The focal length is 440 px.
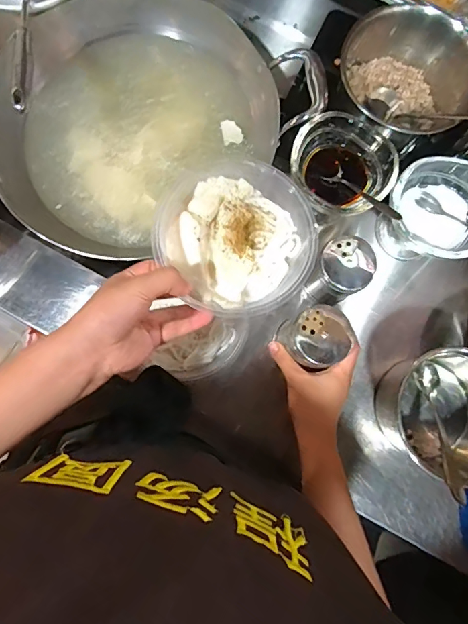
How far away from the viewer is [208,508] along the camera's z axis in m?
0.27

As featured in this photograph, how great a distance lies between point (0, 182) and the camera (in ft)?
1.74

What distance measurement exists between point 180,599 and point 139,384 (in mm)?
258

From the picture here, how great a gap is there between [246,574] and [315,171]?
16.91 inches

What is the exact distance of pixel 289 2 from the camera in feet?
2.04

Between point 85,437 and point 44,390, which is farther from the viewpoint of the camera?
point 85,437

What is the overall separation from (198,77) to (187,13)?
81 millimetres

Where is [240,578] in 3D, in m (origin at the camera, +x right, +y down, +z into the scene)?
(0.003, 0.127, 0.227)

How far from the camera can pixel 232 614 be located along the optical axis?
0.21 m

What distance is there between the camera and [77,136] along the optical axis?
23.04 inches

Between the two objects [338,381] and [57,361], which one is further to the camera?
[338,381]

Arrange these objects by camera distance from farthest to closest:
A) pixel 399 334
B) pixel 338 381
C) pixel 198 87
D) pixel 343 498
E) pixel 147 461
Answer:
pixel 399 334 → pixel 198 87 → pixel 338 381 → pixel 343 498 → pixel 147 461

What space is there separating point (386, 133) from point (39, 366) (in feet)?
1.57

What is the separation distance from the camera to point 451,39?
45.9 cm

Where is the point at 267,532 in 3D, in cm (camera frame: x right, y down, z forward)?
(1.9, 12.5, 27.0)

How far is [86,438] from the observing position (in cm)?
42.8

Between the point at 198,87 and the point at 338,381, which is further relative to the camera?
the point at 198,87

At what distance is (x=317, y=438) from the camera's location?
45.7cm

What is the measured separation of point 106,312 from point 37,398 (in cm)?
7.5

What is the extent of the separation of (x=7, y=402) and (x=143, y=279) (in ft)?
0.41

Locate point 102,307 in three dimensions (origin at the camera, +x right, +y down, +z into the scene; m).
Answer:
(-0.095, -0.005, 0.322)

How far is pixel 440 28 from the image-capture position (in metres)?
0.46

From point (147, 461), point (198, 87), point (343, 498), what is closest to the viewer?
point (147, 461)
